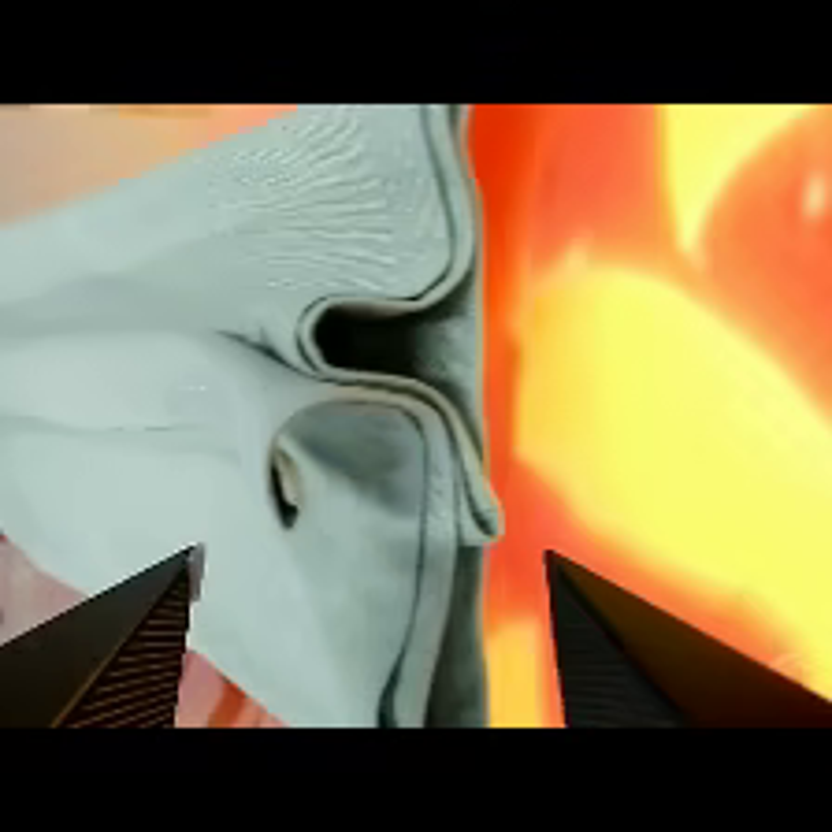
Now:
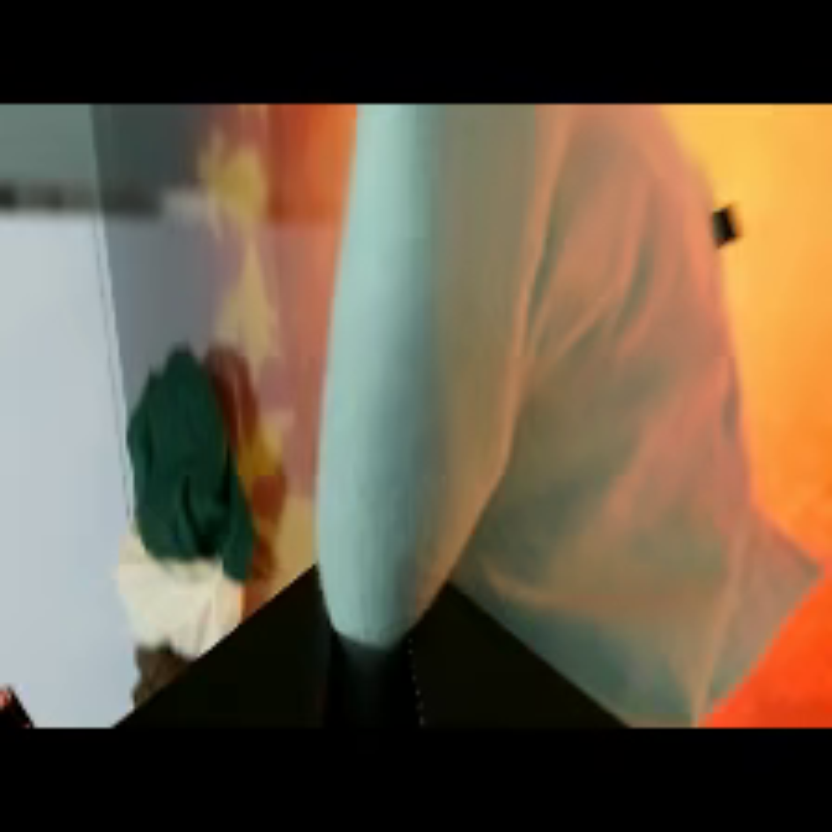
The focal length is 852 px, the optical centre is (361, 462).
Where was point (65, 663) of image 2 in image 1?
out of view
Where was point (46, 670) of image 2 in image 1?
out of view
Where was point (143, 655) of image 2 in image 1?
out of view
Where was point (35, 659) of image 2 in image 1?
out of view
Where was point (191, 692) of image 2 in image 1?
on the gripper
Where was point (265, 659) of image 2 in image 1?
on the gripper
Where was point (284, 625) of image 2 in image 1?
on the gripper
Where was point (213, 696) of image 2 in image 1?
on the gripper
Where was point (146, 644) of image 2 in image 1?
out of view
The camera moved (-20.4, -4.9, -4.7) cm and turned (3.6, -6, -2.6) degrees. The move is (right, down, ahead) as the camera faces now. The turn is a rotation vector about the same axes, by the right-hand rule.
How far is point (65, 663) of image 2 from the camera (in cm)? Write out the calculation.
Same point in image 1: out of view, so can't triangulate
Depth by eye ≈ 114.3 cm
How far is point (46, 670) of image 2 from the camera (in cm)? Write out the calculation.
Same point in image 1: out of view, so can't triangulate
Depth by eye ≈ 112.8 cm
